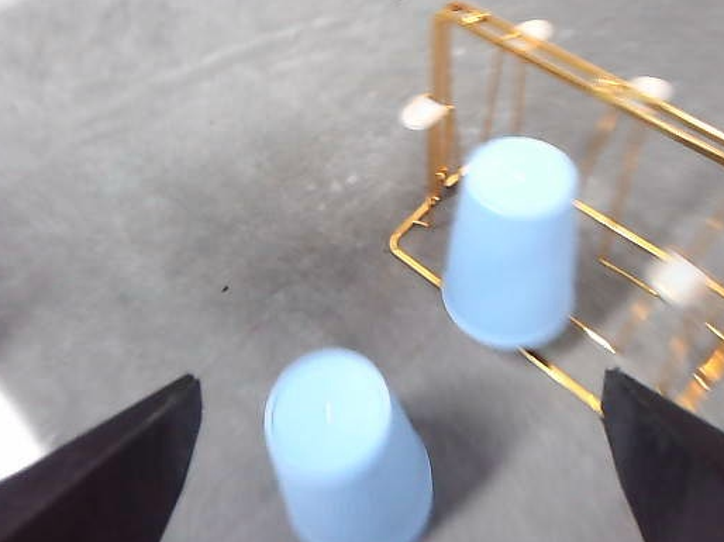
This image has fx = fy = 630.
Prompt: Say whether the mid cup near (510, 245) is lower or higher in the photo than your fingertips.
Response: Higher

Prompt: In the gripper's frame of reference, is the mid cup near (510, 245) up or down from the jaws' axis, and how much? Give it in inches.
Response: Down 1.9 in

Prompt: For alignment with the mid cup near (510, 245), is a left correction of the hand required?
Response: No

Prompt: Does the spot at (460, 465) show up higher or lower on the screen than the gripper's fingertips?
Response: Lower

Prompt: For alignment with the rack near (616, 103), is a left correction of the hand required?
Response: No

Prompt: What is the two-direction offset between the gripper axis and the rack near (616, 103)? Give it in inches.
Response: Right 4.2 in; up 0.8 in

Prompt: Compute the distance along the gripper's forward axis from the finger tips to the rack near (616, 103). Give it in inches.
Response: Roughly 8.6 in

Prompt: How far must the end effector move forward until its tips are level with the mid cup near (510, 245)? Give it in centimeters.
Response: Roughly 19.7 cm

